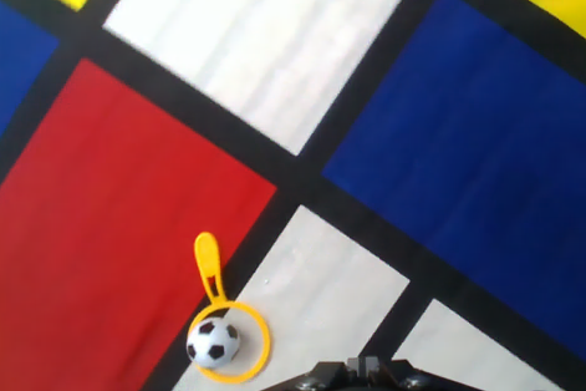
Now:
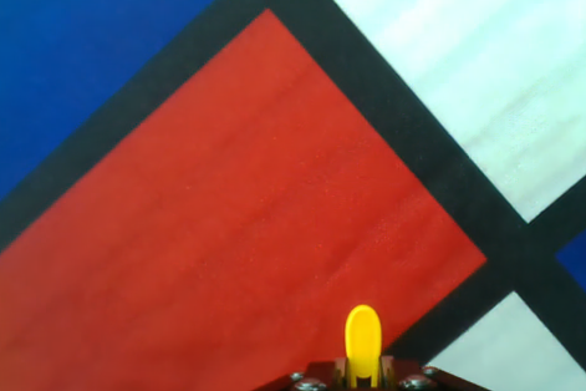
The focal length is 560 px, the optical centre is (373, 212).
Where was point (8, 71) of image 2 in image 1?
out of view
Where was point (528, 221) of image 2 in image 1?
[296, 154]
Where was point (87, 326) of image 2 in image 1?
[20, 305]
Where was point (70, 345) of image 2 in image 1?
[12, 321]
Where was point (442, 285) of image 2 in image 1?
[252, 214]
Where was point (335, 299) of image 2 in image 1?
[182, 242]
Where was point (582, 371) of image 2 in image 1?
[361, 247]
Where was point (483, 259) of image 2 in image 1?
[274, 188]
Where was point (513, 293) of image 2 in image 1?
[300, 205]
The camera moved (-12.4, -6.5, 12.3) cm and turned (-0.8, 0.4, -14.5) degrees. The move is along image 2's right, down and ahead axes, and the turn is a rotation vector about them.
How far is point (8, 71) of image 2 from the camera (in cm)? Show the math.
Same point in image 1: out of view, so can't triangulate
Depth: about 29.0 cm
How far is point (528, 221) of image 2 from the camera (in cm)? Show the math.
Same point in image 1: (296, 154)
Lens distortion: small
With the camera's turn undone = (296, 154) rotated by (0.8, -0.4, 14.5) degrees = (310, 128)
Disparity in x = 310 - 528 = -218 px
Pixels from centre = 310 - 373 = -63 px
Depth = (focal length * move right - pixels from centre * move ahead) / disparity = (560 * (-12.4) - (-63) * 12.3) / (-218) = (-6944 - (-774.9)) / (-218) = -6169.1 / (-218) = 28.3 cm
